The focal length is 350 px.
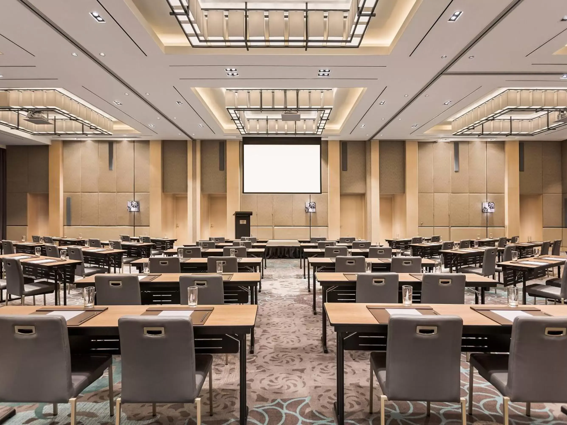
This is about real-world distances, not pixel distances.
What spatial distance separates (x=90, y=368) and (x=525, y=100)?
36.4ft

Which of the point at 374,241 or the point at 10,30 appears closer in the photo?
the point at 10,30

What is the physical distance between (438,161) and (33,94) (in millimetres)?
14304

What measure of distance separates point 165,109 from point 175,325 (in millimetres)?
9502

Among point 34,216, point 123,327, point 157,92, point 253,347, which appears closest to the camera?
point 123,327

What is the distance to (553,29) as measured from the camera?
18.7 feet

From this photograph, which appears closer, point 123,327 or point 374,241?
point 123,327

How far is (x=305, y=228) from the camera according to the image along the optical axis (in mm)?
14989

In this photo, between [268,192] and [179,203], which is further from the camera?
[179,203]

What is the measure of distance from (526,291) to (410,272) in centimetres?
191

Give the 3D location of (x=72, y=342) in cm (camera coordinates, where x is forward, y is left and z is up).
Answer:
(277, 166, -102)

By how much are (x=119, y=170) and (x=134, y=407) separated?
13.7 metres

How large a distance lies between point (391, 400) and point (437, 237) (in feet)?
31.1

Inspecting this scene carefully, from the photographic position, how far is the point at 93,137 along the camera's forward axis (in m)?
14.2

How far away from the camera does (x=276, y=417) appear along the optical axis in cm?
272

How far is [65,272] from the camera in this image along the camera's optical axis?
564cm

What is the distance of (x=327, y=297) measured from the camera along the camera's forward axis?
4.26 m

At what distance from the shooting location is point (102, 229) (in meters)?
14.9

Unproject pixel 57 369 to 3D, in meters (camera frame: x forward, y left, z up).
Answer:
(2.09, 1.34, -0.93)

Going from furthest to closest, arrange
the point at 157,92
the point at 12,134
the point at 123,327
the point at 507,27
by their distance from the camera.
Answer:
the point at 12,134 > the point at 157,92 > the point at 507,27 > the point at 123,327

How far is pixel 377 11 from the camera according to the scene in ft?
20.2

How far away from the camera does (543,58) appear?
6.90 m

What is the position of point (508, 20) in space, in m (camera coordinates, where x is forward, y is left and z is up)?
(5.37, -3.43, 2.93)
